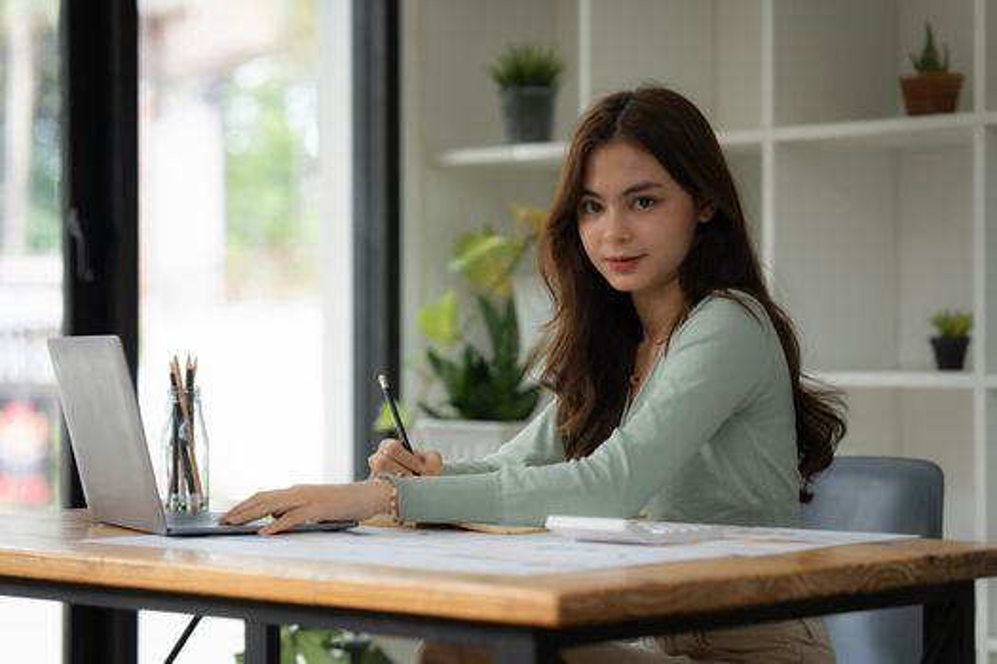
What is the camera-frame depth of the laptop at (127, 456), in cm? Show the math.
Edge pixels: (53, 337), (211, 536)
True span across the view ≈ 30.5 cm
Span in pixels = √((211 - 53)² + (536 - 337)²) = 254 px
Focal length ≈ 1790 px
Depth = focal length × true span / span in pixels = 1790 × 30.5 / 254 = 214.9 cm
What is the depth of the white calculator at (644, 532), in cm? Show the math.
Edge pixels: (544, 525), (722, 536)
True span across the view ≈ 19.1 cm
Span in pixels = √((722 - 544)² + (536 - 525)²) = 178 px
Depth = focal length × true span / span in pixels = 1790 × 19.1 / 178 = 192.1 cm
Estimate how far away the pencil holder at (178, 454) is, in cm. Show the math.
Edge pixels: (190, 390), (193, 514)
True span across the view ≈ 15.6 cm
Span in pixels = √((193 - 190)² + (514 - 390)²) = 124 px
Depth = focal length × true span / span in pixels = 1790 × 15.6 / 124 = 225.2 cm
